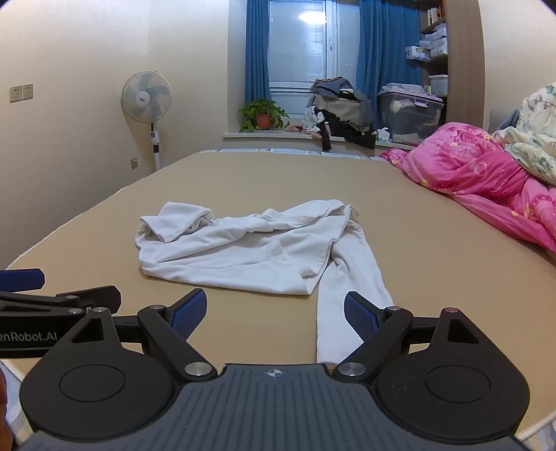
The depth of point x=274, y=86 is 2.5 metres.
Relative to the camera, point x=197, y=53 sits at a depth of 1.8 metres.
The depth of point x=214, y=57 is 1.8 metres.
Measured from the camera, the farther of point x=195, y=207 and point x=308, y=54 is point x=308, y=54.
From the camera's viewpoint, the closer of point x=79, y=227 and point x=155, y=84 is point x=79, y=227.
